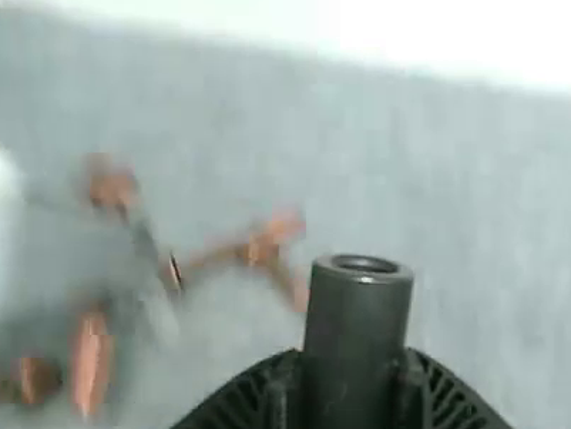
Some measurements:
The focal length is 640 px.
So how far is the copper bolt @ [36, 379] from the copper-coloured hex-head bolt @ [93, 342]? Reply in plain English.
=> Around 2 centimeters.
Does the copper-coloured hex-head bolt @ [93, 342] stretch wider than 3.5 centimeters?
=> no
